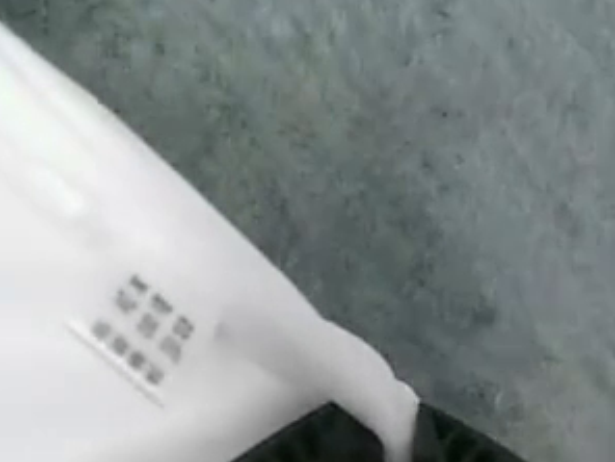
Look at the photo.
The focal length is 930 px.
Where along the depth axis is point column 566, row 267, counting from the camera, in millimeters?
Answer:
245
Where along the depth axis is point column 154, row 117, counting from the camera, in millimeters?
Answer:
192
Where along the depth axis is point column 331, row 123, counting from the camera, in millimeters?
Answer:
213
Where along the depth axis is point column 194, row 144, counting from the camera, in millimeters?
Answer:
195
Where along the depth axis is point column 572, row 423, counting from the camera, in millimeters?
Answer:
240
